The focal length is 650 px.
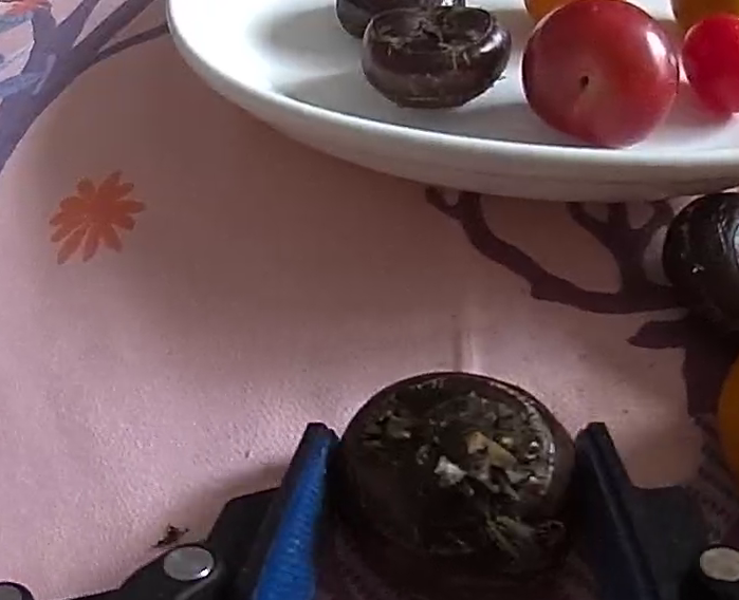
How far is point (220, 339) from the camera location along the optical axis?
14.9 cm

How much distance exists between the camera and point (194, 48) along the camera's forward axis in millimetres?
159

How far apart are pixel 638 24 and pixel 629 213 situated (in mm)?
50

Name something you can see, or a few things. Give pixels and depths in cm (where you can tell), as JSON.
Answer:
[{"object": "pink tablecloth", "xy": [41, 326], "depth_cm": 15.8}, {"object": "white plate", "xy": [274, 62], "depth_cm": 19.9}, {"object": "dark water chestnut", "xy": [459, 485]}]

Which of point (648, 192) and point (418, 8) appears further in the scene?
point (418, 8)

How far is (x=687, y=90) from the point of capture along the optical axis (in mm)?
179

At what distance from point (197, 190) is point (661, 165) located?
12.4cm

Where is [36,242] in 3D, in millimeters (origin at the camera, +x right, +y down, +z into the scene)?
(-101, -16, 177)

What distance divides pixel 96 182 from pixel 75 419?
8.2cm

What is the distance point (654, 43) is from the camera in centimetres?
13.9

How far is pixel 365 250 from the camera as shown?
0.529 ft

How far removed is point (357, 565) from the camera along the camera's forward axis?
4.55 inches

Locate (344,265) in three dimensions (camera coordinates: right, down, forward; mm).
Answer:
(-6, -8, 159)

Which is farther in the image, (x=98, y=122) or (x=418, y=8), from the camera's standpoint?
(x=98, y=122)

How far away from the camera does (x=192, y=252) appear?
16.6 cm

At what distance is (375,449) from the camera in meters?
0.106

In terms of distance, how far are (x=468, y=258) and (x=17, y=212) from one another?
0.142 meters

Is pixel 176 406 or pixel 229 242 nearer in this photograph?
pixel 176 406
